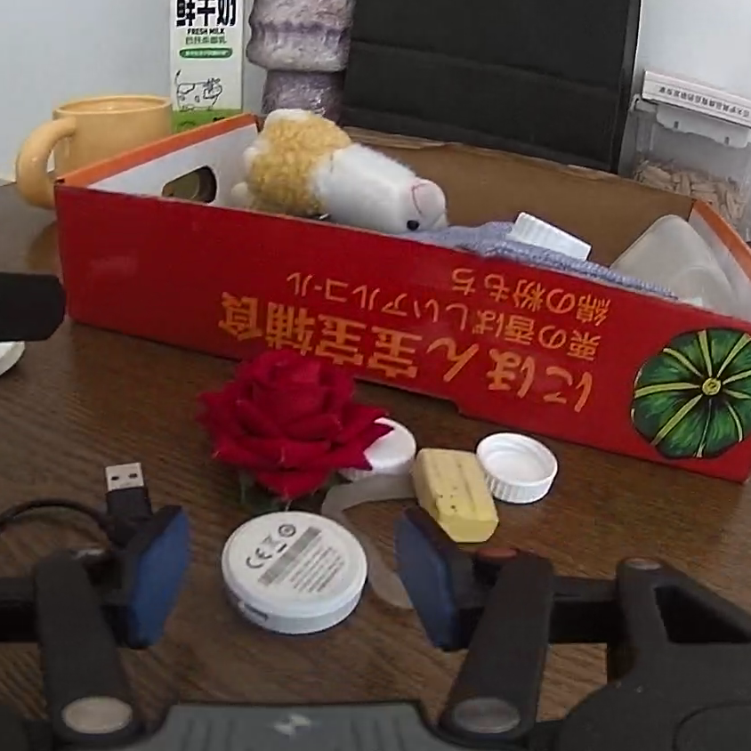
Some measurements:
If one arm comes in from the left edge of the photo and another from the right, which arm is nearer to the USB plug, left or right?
left
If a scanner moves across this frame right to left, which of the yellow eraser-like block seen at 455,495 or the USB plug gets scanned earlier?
the yellow eraser-like block
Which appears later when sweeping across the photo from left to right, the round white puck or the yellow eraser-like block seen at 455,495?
the yellow eraser-like block
